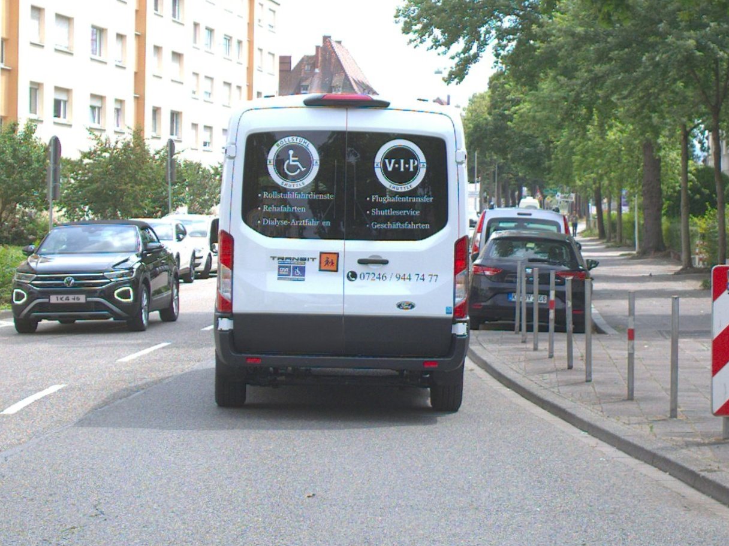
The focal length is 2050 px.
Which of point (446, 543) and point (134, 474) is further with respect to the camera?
point (134, 474)

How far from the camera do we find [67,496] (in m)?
11.1

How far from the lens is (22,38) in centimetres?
7320

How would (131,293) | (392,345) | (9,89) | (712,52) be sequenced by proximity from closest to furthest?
(392,345) < (131,293) < (712,52) < (9,89)

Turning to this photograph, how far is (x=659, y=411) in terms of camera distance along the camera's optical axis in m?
15.9

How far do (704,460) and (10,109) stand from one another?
168 ft

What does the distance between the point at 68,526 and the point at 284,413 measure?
6181 mm

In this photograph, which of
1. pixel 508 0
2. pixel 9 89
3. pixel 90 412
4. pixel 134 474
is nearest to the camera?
pixel 134 474

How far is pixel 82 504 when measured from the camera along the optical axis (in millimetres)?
10878

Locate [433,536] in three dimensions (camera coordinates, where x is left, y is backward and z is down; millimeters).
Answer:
(-341, -10106, 1290)

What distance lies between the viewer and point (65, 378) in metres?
19.6

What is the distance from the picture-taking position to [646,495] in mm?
11847

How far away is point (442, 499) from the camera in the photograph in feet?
37.7

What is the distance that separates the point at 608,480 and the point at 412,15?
6035 centimetres

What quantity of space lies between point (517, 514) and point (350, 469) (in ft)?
6.42

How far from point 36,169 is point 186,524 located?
190 ft

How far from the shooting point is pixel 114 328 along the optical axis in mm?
28520

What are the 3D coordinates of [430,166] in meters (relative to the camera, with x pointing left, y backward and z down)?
(-0.49, -15.22, -0.79)

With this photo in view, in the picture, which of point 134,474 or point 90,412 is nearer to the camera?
point 134,474

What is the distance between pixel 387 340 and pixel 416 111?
1.72 metres

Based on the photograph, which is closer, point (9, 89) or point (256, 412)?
point (256, 412)

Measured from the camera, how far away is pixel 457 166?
15.3 meters

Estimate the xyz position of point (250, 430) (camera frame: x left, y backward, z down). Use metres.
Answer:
(0.82, -14.74, 1.13)
